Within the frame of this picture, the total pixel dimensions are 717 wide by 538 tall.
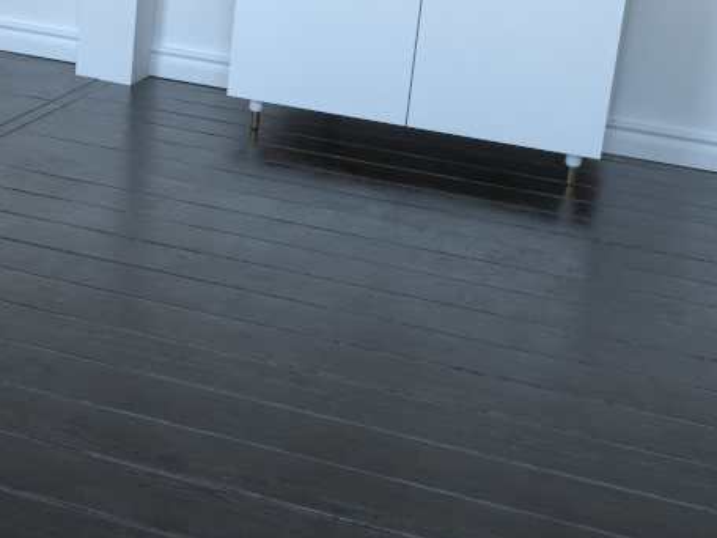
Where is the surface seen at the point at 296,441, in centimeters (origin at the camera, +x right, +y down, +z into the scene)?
(-12, 32, 263)

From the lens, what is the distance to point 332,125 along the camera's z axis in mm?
4771

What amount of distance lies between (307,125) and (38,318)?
192cm

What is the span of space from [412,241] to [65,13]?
2089 mm

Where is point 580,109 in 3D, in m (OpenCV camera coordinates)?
(0.67, -0.48, 4.24)

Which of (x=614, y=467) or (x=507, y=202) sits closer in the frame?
(x=614, y=467)

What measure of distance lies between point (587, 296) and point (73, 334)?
131cm

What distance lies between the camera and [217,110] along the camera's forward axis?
4.77 meters

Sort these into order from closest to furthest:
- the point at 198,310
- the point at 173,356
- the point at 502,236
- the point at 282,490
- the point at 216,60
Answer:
the point at 282,490, the point at 173,356, the point at 198,310, the point at 502,236, the point at 216,60

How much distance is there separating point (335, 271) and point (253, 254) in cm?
21

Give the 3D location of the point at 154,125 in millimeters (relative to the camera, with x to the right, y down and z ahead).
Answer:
(-670, -471, 4516)

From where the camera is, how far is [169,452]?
8.29ft

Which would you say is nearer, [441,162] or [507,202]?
[507,202]

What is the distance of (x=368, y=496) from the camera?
2480mm

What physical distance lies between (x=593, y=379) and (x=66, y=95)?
2.40 m

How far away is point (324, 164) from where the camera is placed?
4319mm

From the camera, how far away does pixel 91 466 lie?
8.03ft

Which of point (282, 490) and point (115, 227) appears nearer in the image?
point (282, 490)

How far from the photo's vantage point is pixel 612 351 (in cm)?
322

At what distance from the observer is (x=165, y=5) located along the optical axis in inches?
199

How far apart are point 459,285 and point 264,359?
72cm

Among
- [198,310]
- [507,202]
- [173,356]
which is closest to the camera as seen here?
[173,356]

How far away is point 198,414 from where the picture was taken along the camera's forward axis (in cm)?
268
